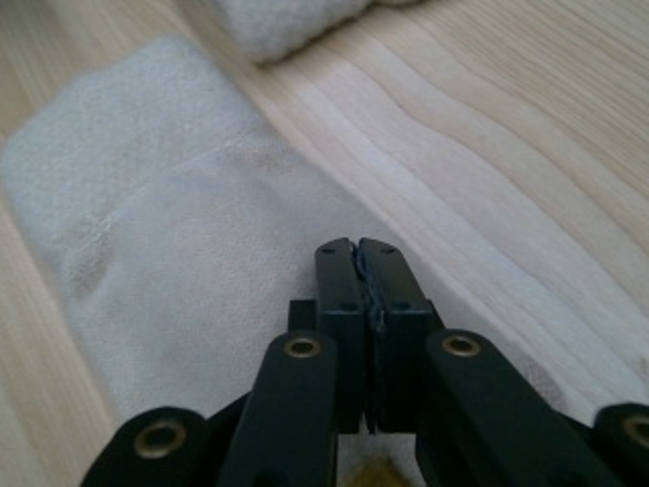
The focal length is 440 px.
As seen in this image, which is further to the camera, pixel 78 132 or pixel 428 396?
pixel 78 132

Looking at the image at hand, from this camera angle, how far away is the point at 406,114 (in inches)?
5.70

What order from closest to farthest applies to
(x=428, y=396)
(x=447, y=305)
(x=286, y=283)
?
(x=428, y=396), (x=286, y=283), (x=447, y=305)

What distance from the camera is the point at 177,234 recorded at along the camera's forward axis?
0.11 metres

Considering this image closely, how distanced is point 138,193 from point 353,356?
76mm

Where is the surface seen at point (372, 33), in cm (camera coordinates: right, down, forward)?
(1.7, -7.5, 15.7)

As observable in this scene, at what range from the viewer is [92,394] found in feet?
0.39

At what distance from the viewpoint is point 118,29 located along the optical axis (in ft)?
0.54

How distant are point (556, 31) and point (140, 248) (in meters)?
0.15

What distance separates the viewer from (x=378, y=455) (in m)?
0.09

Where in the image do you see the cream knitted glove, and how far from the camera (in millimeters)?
(171, 266), 104 millimeters

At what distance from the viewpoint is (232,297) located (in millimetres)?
98

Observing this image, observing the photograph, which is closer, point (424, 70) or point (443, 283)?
point (443, 283)

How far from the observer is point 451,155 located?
13.9 centimetres

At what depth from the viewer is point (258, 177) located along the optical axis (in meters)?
0.12

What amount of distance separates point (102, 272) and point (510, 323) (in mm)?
107

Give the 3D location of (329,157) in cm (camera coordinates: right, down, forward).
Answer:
(0.2, -2.8, 14.1)

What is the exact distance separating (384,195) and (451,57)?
5.8 cm
